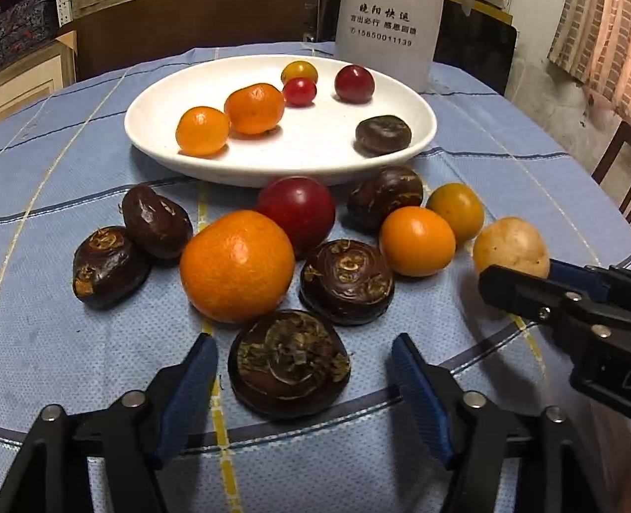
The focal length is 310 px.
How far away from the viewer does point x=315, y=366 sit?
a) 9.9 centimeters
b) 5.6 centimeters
a) 9.9 centimeters
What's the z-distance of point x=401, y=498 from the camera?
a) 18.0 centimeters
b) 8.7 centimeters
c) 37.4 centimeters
b) 8.7 centimeters
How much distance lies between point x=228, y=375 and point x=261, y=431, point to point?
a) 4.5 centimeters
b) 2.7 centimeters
b) 2.7 centimeters
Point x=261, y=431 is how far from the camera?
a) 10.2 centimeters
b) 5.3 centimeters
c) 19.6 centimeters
a) 10.2 centimeters
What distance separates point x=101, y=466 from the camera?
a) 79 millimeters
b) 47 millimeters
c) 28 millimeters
a) 79 millimeters
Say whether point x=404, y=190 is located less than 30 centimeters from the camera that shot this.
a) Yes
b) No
a) Yes
